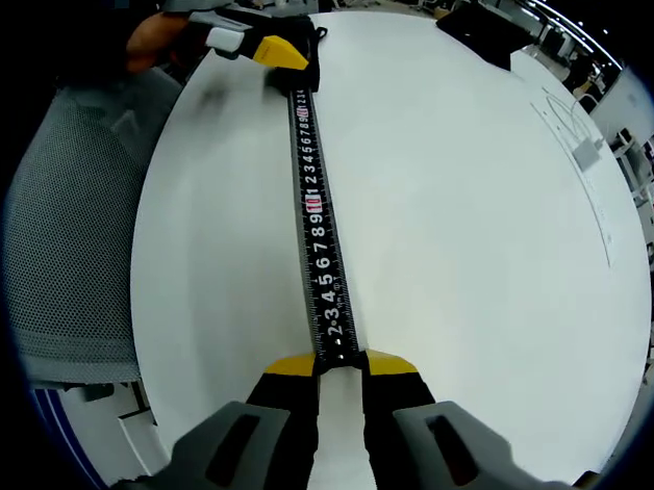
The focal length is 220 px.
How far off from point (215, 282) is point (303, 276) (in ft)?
0.219

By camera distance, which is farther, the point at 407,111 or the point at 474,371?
the point at 407,111

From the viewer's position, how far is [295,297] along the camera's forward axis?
137 millimetres

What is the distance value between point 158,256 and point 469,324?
0.831ft

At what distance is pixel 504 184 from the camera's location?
0.490 feet

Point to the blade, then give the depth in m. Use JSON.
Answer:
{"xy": [317, 243], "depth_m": 0.132}

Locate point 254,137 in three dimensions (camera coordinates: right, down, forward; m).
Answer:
(-0.068, -0.100, 0.181)

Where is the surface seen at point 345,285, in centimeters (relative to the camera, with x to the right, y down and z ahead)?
(1.1, 2.3, 12.6)

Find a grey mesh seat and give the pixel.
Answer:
(76,264)

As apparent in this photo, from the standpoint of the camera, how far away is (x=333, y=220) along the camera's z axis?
13.9cm

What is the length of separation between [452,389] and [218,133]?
0.999 feet

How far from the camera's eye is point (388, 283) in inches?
5.31

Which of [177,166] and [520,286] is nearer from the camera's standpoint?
[520,286]

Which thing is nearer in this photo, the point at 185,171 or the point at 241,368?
the point at 241,368

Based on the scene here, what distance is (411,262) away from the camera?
0.137 m

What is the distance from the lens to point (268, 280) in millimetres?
142

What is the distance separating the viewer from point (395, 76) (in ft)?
0.656

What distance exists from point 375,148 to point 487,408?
23.0cm

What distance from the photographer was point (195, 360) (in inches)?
5.04
